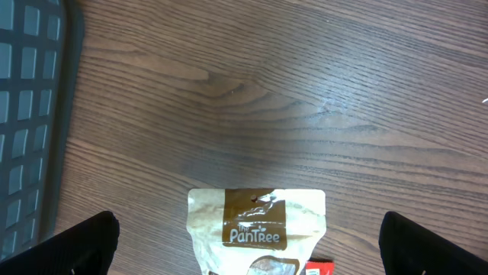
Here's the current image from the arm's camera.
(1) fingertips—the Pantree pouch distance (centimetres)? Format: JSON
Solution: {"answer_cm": 18.7}
